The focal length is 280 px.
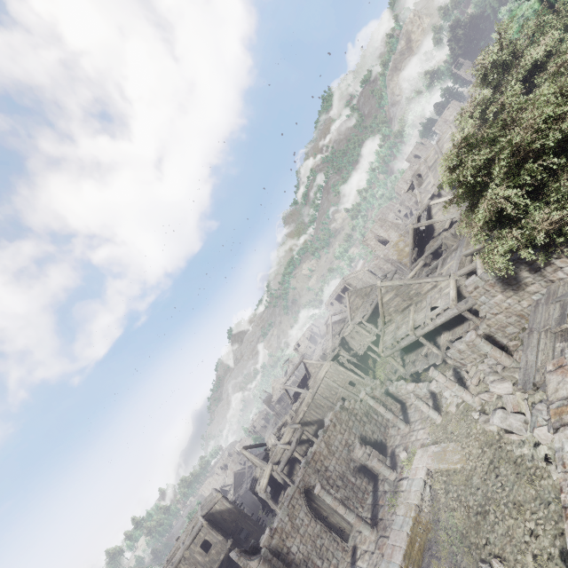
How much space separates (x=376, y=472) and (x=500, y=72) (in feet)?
93.1

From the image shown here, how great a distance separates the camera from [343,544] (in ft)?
58.2

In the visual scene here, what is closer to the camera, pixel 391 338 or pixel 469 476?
pixel 469 476

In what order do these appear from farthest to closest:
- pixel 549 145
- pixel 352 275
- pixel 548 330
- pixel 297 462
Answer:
pixel 352 275, pixel 297 462, pixel 549 145, pixel 548 330

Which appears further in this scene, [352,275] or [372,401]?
[352,275]

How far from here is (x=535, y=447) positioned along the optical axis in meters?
10.5

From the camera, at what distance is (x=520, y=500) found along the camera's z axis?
1024cm

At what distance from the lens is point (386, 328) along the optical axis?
2577 centimetres

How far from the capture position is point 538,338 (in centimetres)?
934

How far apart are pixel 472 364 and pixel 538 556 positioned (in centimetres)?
962

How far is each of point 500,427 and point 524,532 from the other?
11.7ft

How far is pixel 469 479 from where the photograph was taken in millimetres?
13031

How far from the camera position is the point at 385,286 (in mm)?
22922

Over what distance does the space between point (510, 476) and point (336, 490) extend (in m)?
11.8

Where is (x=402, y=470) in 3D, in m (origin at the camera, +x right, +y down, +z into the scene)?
(7.48, 11.79, 17.92)

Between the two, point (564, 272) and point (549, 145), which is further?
point (564, 272)

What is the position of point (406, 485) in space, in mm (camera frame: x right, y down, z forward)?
(7264, 11966, 16906)

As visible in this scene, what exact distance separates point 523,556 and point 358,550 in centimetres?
1096

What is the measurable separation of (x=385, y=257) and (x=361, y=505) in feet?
144

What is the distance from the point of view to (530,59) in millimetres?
15242

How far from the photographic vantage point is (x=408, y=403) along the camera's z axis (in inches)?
896

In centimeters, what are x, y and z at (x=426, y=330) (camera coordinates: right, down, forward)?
(1022, 334, 2038)

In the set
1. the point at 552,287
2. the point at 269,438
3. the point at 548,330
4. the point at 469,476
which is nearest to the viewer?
the point at 548,330
